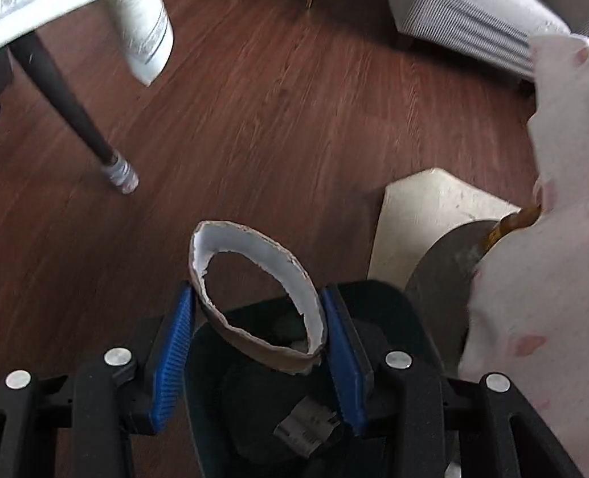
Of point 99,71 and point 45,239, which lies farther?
point 99,71

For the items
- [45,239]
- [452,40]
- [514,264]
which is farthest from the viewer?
[452,40]

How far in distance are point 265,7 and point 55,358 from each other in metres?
1.195

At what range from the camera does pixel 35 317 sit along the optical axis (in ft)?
1.619

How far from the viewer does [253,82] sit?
2.709ft

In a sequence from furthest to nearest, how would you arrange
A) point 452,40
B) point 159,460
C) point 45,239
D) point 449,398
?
1. point 452,40
2. point 45,239
3. point 159,460
4. point 449,398

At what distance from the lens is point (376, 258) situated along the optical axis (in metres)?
0.657

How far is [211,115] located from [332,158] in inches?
11.54

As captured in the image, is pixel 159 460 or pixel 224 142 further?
pixel 224 142

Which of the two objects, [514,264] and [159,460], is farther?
[159,460]

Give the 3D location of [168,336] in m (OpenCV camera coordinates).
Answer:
(-0.033, 0.027, 0.088)

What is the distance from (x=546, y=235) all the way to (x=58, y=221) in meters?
0.739

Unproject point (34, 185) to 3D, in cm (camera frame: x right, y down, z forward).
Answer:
(-55.9, -10.3, 59.9)

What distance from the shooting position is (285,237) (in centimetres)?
65.2

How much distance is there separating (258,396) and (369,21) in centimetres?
122.2

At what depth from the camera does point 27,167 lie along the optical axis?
61.4 cm

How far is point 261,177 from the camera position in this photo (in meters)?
0.702

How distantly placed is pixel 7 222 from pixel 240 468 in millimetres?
652

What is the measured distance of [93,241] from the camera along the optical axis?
0.578 m

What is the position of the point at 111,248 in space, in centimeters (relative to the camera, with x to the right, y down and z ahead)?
(-33.3, 2.4, 58.0)

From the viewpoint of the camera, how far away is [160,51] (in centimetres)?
35.8

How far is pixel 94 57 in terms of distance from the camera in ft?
2.608

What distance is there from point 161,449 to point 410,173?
0.748 metres
